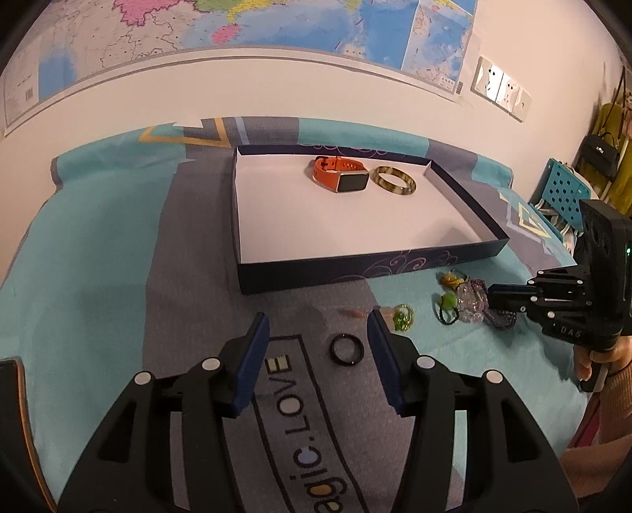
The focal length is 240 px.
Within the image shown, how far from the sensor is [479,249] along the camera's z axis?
0.214 metres

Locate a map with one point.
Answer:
(276, 23)

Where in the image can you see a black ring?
(347, 349)

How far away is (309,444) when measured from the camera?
0.331 feet

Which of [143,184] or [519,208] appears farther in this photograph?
[519,208]

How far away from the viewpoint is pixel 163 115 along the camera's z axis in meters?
0.260

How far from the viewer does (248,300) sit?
6.21 inches

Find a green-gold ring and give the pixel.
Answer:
[402, 316]

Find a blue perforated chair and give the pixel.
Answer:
[565,190]

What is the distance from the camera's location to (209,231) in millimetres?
194

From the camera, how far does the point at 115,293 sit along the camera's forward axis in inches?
5.29

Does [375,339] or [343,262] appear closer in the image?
[375,339]

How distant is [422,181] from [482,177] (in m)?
0.305

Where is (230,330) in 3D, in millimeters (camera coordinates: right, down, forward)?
(-55, 47, 141)

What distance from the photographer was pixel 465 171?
46.4 centimetres

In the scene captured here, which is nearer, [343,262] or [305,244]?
[343,262]

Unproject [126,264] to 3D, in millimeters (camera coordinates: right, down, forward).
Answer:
(-156, 8, 154)

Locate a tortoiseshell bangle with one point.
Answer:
(395,185)

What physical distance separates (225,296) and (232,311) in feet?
0.039

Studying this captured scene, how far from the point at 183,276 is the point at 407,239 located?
0.672 feet

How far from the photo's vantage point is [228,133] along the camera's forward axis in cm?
29.9

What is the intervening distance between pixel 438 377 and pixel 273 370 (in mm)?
96

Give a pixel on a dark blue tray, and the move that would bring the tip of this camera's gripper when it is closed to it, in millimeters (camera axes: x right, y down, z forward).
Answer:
(355,270), offset (28, -23, 44)
